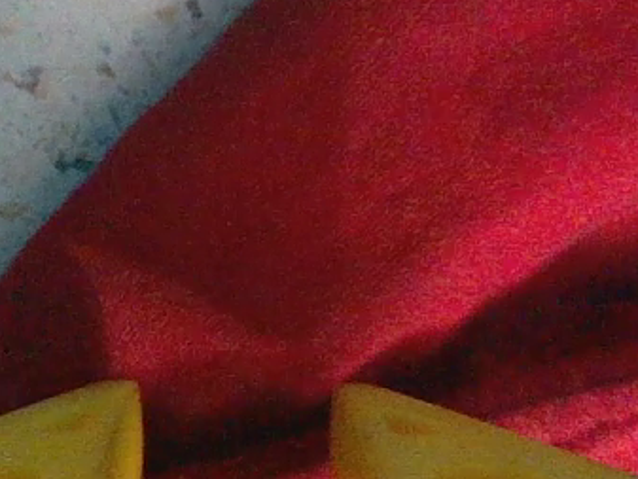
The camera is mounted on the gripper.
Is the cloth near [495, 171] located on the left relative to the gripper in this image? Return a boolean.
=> False
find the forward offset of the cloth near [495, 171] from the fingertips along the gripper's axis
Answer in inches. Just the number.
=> 1.0
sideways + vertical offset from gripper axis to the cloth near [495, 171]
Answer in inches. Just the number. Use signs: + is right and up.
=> (1.5, 0.9)
